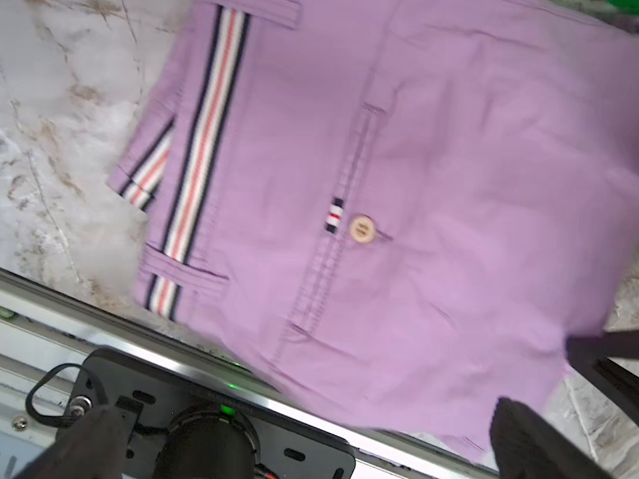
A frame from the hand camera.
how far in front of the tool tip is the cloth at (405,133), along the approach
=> 6.3 inches
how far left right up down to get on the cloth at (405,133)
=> 2.3 inches right, 0.5 inches up
